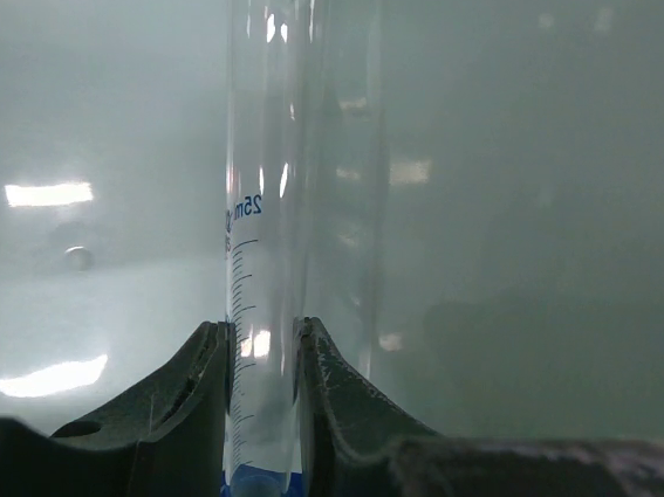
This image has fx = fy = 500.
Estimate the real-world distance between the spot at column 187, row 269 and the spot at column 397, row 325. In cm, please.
around 8.9 cm
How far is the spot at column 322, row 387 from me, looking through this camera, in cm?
around 9.2 cm
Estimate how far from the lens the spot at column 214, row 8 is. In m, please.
around 0.155 m
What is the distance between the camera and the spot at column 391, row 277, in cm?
around 20.4 cm
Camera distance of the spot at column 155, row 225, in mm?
around 170 mm
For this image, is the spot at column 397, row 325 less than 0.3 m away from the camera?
yes
